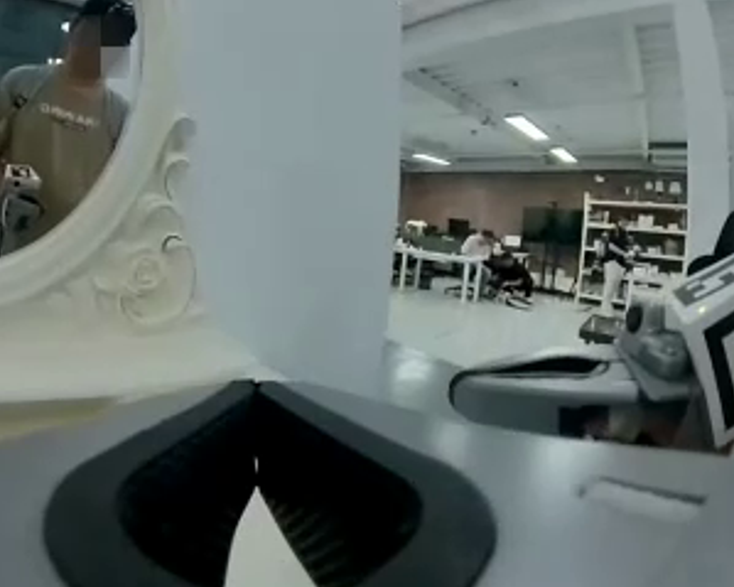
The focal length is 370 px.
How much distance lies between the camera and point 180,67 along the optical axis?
0.412 meters

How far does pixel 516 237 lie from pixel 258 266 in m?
6.077

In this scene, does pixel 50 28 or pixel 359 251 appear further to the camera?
pixel 359 251

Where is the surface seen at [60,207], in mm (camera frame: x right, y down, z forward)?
(-392, -96, 362)

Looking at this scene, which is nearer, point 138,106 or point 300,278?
point 138,106

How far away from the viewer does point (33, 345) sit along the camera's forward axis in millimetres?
355

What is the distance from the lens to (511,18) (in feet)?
7.634

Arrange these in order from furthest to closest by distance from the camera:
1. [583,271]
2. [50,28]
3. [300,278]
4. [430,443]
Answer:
[583,271] > [300,278] > [50,28] > [430,443]

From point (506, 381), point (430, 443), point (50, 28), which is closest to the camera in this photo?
point (430, 443)

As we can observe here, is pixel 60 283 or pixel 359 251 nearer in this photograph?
pixel 60 283

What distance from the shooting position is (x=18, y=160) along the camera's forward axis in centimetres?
31.3

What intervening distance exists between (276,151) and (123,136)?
11.45 inches

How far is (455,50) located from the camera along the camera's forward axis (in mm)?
2814

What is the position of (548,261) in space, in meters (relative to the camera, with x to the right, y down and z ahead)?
(3.061, -0.438, 6.319)

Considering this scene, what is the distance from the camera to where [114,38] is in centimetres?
35.3

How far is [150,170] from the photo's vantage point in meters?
0.417

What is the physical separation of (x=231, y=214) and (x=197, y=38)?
0.302m

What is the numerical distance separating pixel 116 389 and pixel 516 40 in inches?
132.84

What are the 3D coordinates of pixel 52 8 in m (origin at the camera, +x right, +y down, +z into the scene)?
(-0.407, -0.375, 0.279)

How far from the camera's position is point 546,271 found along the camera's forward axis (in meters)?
6.365

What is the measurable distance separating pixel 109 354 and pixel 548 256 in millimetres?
6809

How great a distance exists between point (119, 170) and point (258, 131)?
0.272 meters

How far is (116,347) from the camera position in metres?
0.426
